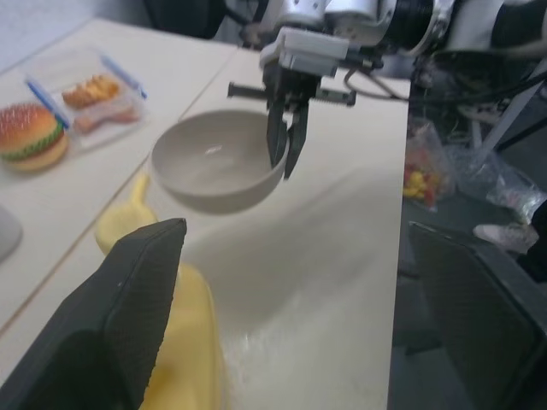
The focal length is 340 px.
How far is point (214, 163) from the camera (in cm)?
34.2
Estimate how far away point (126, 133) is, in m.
0.55
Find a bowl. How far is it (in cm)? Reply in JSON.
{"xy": [211, 157], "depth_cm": 34.5}
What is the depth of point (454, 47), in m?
0.30
